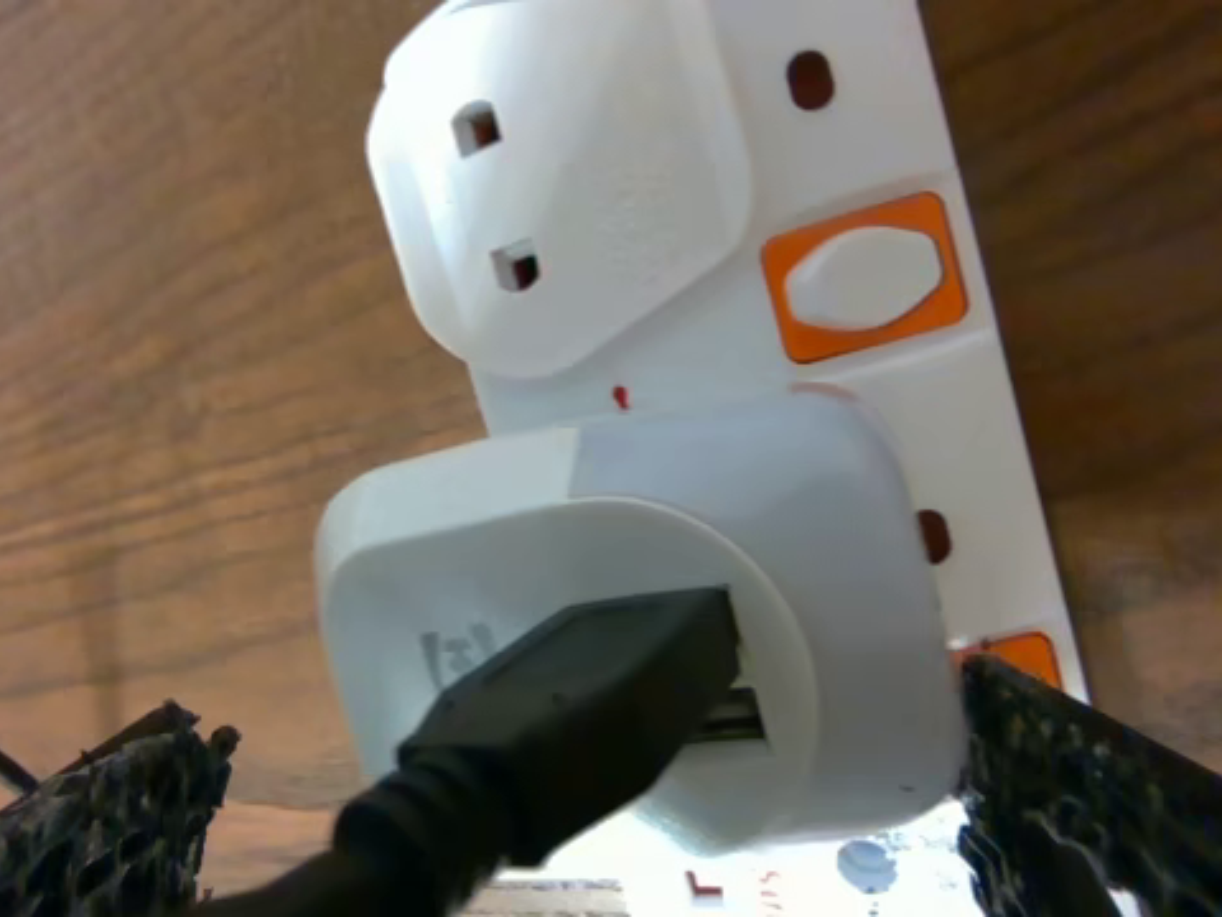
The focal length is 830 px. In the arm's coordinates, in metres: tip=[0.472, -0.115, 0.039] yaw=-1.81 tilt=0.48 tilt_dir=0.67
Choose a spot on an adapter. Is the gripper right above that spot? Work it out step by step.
Adapter: at (859, 599)
Going straight down, the gripper lands at: (656, 622)
Gap right in the image ≈ 0.033 m
Gap up in the image ≈ 0.026 m
Image right, in the arm's axes = (cos(yaw), sin(yaw)) = (cos(-1.81), sin(-1.81)) = (-0.237, -0.972)
Image up, in the arm's axes = (-sin(yaw), cos(yaw)) = (0.972, -0.237)
Move = gap right × image right + gap up × image up = 0.033 × (-0.237, -0.972) + 0.026 × (0.972, -0.237) = (0.017, -0.038) m
Target = tip + move = (0.472, -0.115) + (0.017, -0.038) = (0.489, -0.153) m
Distance to move = √(0.017² + (-0.038)²) = 0.042 m
Lined up (within 0.02 m)? 0.042 ≥ 0.02, so no
